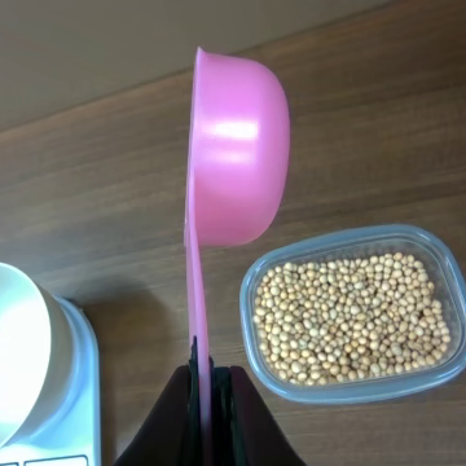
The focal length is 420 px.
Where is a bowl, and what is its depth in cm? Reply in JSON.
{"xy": [359, 244], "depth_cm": 32.7}
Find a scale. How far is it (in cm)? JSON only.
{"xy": [65, 442], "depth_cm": 38.2}
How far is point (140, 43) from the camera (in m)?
0.493
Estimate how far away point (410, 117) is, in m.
0.424
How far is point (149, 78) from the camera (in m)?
0.546
